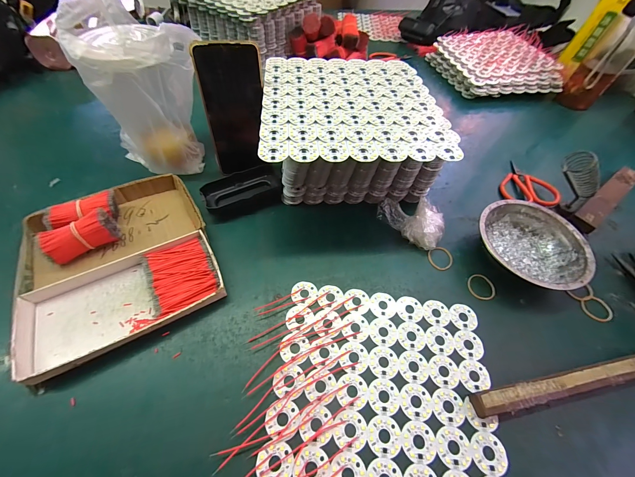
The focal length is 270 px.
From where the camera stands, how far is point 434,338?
291 millimetres

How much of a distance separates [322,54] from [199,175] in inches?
15.34

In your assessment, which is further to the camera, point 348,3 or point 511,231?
point 348,3

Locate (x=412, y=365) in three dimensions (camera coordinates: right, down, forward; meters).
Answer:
(0.098, 0.130, 0.274)

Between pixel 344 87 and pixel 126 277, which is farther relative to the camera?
pixel 344 87

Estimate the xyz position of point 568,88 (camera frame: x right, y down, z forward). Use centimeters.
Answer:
(54.4, -32.5, 57.7)

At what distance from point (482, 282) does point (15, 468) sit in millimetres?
486

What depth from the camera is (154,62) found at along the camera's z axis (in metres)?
0.302

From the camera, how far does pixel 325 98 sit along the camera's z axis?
0.331 metres

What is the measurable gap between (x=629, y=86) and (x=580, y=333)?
71.7 cm

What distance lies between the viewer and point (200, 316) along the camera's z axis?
0.295m

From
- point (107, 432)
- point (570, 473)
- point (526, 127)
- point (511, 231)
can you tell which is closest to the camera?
point (107, 432)

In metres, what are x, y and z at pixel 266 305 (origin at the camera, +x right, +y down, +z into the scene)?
(-0.058, 0.077, 0.304)

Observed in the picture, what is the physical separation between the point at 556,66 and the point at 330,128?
2.100ft

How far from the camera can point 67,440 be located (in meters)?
0.229

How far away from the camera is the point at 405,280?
1.088ft

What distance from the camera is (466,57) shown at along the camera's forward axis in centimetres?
61.6

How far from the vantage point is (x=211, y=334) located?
0.283 metres

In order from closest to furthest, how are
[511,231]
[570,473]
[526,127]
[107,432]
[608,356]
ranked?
[107,432] < [570,473] < [608,356] < [511,231] < [526,127]

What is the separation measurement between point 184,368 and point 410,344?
233mm

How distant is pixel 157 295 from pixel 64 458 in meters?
0.143

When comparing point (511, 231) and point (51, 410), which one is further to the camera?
point (511, 231)

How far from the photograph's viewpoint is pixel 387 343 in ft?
0.936
